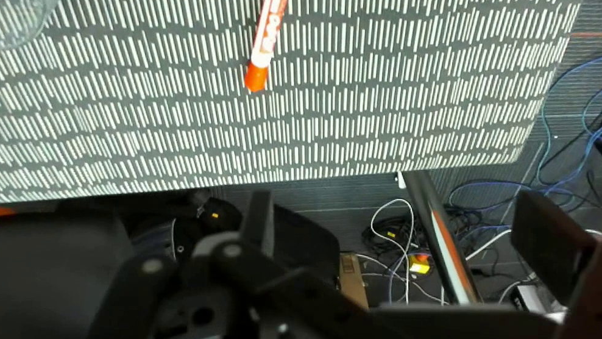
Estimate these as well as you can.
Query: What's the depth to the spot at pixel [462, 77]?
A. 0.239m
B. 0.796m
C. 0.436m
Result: C
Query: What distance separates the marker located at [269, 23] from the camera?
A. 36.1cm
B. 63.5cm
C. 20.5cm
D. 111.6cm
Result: A
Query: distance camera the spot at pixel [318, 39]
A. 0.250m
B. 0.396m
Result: B
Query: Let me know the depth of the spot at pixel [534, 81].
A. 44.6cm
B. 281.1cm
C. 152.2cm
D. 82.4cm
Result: A
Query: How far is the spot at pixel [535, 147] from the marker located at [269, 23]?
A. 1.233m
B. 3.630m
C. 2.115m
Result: A
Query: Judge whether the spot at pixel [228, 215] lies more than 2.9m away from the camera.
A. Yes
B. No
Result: B
